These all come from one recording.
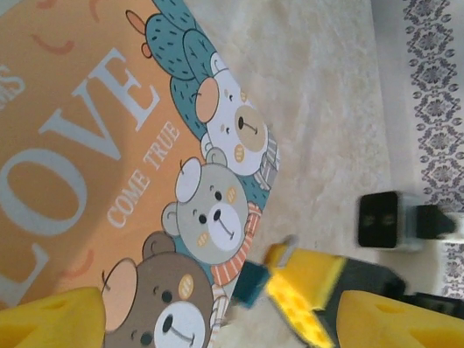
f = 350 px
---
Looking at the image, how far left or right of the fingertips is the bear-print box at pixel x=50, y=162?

4.9 cm to the left

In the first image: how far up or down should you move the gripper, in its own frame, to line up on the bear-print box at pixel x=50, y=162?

3.3 cm up

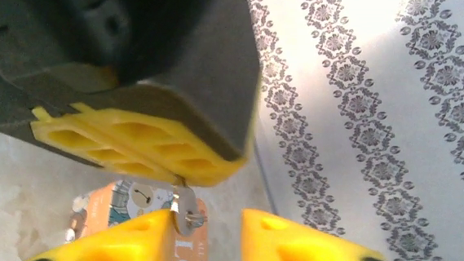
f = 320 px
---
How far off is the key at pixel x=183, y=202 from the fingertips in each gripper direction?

0.8 cm to the left, 0.3 cm up, 0.6 cm forward

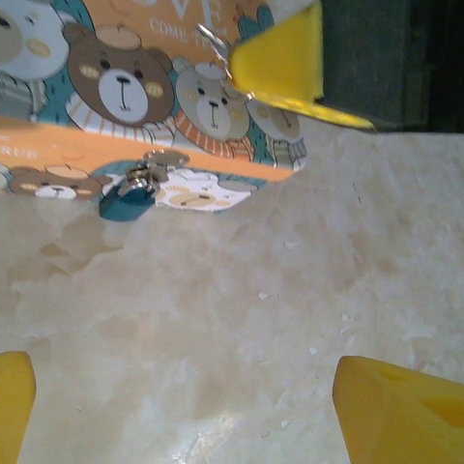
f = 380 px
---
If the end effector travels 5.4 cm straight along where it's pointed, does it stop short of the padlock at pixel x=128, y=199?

Yes

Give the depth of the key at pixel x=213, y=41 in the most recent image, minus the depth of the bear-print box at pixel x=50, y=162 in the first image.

10.6 cm

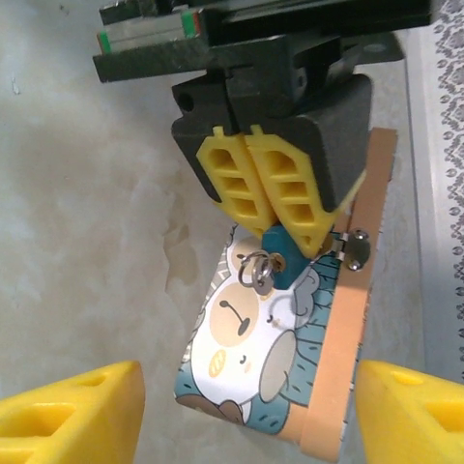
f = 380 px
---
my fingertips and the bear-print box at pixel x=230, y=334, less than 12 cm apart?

Yes

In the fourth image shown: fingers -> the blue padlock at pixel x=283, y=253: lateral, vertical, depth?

1.4 cm to the right, 0.2 cm up, 6.2 cm forward

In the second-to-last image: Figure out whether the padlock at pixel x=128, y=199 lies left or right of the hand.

Left

